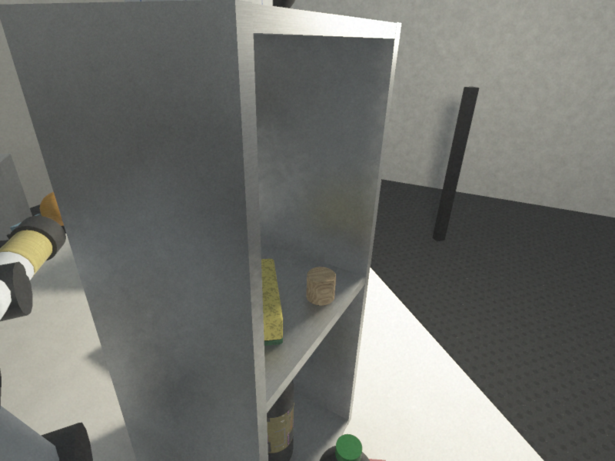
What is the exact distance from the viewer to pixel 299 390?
649mm

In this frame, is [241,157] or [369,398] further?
[369,398]

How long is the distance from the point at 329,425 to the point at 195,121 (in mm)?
556

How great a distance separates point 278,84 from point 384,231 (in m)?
2.461

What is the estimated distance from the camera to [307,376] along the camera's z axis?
62.2cm

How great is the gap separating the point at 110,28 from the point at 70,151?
114 mm

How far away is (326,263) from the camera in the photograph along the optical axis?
505 millimetres

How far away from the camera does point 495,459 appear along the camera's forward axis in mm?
574

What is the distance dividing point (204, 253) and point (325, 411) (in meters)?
0.484

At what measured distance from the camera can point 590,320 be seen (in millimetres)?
1971

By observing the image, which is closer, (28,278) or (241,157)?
(241,157)

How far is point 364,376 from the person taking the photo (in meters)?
0.709

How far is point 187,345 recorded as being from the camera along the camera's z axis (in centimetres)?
31.2

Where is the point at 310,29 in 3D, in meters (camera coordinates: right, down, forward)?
(0.002, -0.122, 0.226)

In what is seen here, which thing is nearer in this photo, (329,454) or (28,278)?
(329,454)

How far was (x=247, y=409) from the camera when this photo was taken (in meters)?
0.304

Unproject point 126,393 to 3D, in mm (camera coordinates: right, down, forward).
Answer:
(-208, 187, 426)
